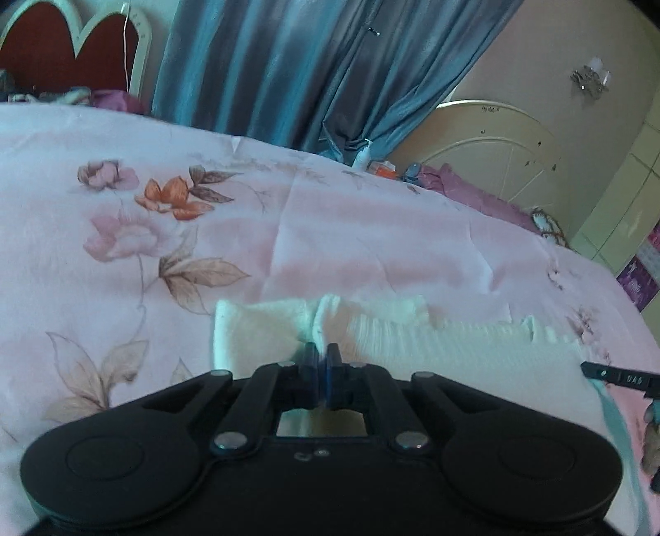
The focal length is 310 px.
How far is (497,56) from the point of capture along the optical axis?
41.47 inches

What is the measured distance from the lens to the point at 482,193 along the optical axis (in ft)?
5.155

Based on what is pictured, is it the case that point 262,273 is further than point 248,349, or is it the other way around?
point 262,273

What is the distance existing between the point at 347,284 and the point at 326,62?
4.031 ft

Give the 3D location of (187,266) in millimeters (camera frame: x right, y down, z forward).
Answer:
(-74, -7, 156)

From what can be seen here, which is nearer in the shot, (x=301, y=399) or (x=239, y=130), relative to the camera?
(x=301, y=399)

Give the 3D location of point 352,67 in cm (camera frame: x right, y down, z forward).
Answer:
(12.3, -90.1, 106.8)

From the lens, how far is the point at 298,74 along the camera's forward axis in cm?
106.9

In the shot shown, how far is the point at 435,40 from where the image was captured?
99.8 centimetres

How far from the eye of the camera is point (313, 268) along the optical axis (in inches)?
7.74

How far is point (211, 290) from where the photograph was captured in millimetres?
154

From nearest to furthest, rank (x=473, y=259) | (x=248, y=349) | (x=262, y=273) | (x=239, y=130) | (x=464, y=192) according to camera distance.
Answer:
(x=248, y=349) < (x=262, y=273) < (x=473, y=259) < (x=239, y=130) < (x=464, y=192)

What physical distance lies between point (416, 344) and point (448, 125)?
1518 millimetres

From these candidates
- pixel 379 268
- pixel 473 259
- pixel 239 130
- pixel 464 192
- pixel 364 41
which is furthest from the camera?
pixel 464 192

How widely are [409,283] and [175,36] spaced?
1336mm

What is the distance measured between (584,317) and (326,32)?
49.59 inches

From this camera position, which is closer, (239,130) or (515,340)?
(515,340)

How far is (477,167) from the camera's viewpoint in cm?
150.4

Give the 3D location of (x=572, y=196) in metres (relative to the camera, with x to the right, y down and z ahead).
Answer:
(1.924, -0.651, 1.718)

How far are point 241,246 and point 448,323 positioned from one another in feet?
0.510

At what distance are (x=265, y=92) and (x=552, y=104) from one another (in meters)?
1.653

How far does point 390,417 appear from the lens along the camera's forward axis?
71 millimetres

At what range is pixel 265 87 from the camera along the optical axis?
1.100m
